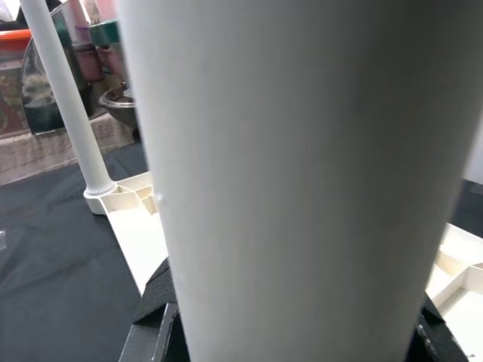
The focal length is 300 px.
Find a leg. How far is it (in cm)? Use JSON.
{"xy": [301, 167], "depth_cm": 4.5}
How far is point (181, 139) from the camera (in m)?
0.049
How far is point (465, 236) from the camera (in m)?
0.342
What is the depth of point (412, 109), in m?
0.042
